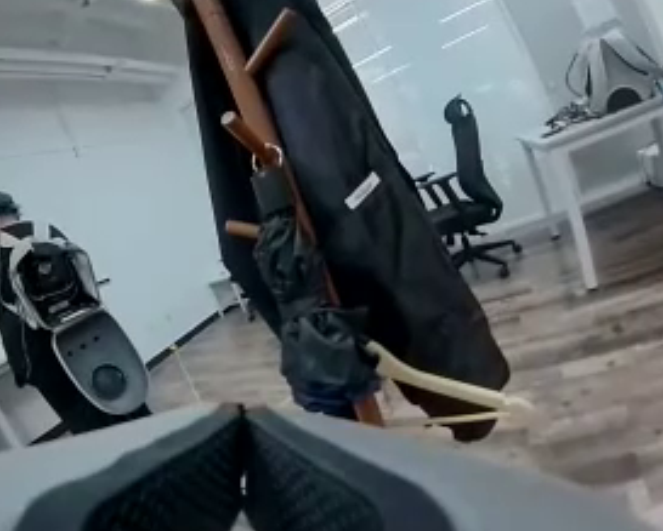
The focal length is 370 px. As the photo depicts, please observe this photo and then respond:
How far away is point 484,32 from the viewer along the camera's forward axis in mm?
2771

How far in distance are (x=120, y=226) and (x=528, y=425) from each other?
3381mm

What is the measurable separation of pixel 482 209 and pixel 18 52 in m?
3.705

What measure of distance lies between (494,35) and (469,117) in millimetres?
1057

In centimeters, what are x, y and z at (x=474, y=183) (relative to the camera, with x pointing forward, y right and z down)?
(249.6, 98.8, -54.1)

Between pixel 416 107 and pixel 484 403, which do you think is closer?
pixel 484 403

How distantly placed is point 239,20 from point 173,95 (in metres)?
4.202

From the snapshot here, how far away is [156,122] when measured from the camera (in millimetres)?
3759

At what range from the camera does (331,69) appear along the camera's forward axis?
437 millimetres

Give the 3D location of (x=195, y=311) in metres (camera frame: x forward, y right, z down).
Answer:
(3.739, -1.430, 0.517)

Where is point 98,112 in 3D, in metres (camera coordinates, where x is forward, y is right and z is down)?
(3.041, -2.329, -1.575)

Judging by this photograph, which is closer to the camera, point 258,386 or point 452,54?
point 258,386

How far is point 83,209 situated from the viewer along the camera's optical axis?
2.758m

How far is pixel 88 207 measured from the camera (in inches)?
110.40

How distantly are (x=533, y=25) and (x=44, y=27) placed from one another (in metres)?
4.331

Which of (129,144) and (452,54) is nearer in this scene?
(452,54)

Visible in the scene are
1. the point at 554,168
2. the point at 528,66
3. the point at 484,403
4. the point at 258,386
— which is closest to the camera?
the point at 484,403

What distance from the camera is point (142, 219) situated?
10.926 ft

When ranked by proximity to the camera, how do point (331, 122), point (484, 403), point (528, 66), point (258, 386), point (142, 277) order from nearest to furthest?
point (331, 122), point (484, 403), point (258, 386), point (528, 66), point (142, 277)

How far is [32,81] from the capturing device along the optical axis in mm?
2399

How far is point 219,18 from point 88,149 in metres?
3.393

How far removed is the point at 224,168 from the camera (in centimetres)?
54.7

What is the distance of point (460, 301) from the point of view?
0.501 meters
